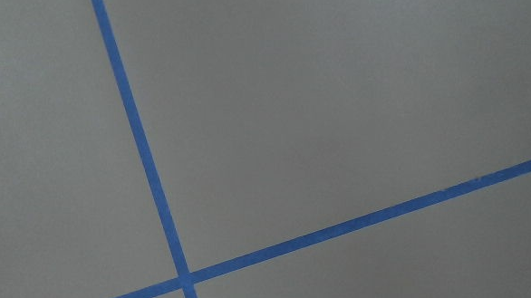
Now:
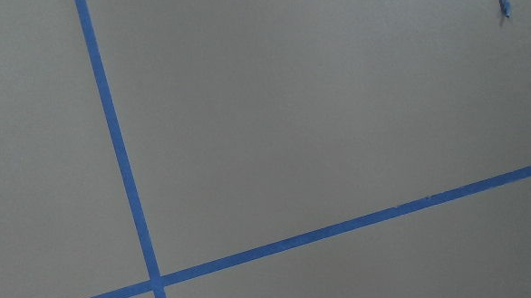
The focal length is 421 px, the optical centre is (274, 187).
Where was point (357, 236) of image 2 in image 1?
[401, 224]
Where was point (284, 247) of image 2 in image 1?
[321, 238]
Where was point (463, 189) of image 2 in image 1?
[516, 168]
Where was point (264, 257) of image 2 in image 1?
[300, 249]
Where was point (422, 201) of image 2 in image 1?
[472, 182]
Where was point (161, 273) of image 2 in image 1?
[190, 270]
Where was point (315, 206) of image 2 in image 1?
[354, 191]
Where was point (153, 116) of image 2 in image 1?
[175, 101]
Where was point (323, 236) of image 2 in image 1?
[363, 225]
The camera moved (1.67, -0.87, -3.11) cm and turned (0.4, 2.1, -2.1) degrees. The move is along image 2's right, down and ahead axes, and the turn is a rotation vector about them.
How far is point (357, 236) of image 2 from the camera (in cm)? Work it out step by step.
In image 1: (401, 224)
Lens distortion: small
Without the rotation = (401, 224) rotated by (-0.4, -2.1, 2.1) degrees = (383, 231)
Parallax in x = 383 − 357 = 26 px
Pixels from centre = 383 − 274 = 109 px
Depth = (focal length × move right − pixels from centre × move ahead) ÷ parallax = (421 × 1.67 − 109 × (-3.11)) ÷ 26 = (703.07 − (-338.99)) ÷ 26 = 1042.06 ÷ 26 = 40.1 cm
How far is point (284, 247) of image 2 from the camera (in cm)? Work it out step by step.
In image 1: (321, 238)
Lens distortion: small
Without the rotation = (321, 238) rotated by (-0.4, -2.1, 2.1) degrees = (304, 242)
Parallax in x = 304 − 284 = 20 px
Pixels from centre = 304 − 274 = 30 px
Depth = (focal length × move right − pixels from centre × move ahead) ÷ parallax = (421 × 1.67 − 30 × (-3.11)) ÷ 20 = (703.07 − (-93.3)) ÷ 20 = 796.37 ÷ 20 = 39.8 cm
